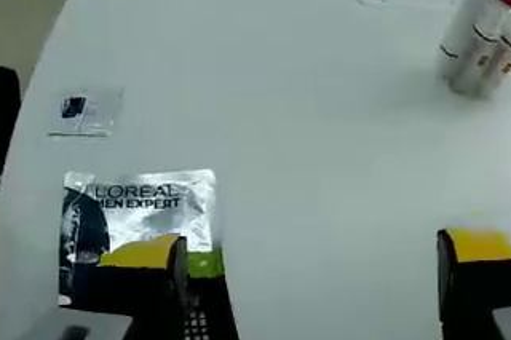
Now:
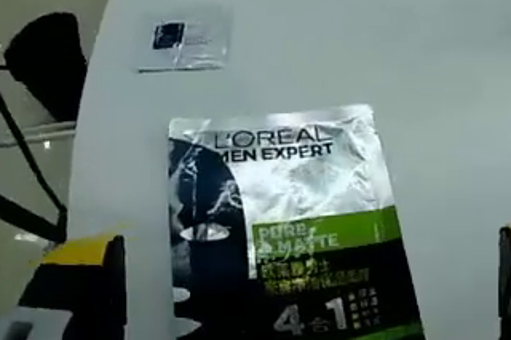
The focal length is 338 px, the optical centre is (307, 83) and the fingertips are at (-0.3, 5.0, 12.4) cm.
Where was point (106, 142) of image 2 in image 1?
[20, 188]
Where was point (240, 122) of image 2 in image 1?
[115, 178]
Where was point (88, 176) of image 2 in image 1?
[5, 216]
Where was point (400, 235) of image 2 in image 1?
[223, 272]
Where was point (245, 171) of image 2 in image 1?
[114, 215]
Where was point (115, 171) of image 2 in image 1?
[26, 209]
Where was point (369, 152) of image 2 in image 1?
[207, 206]
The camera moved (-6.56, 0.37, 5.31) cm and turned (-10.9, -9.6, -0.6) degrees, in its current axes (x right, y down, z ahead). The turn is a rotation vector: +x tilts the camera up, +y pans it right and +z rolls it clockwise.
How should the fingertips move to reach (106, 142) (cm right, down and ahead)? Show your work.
In image 1: (20, 188)
Lens distortion: too large to triangulate
Depth ≈ 17.2 cm
Right of the camera ≈ -11.9 cm
Down from the camera ≈ 3.5 cm
Offset = (right, down, depth) − fingertips = (-11.9, 3.5, 17.2) − (-0.3, 5.0, 12.4) = (-11.6, -1.5, 4.8) cm
Between the fingers? no
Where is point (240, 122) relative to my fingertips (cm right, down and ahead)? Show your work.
In image 1: (115, 178)
Lens distortion: too large to triangulate
Depth ≈ 19.0 cm
Right of the camera = (x − centre x) × depth ÷ focal length = (240 − 307) × 19.0 ÷ 338 = -3.8 cm
Down from the camera = (y − centre y) × depth ÷ focal length = (122 − 83) × 19.0 ÷ 338 = 2.2 cm
Offset = (right, down, depth) − fingertips = (-3.8, 2.2, 19.0) − (-0.3, 5.0, 12.4) = (-3.5, -2.8, 6.6) cm
Between the fingers? no
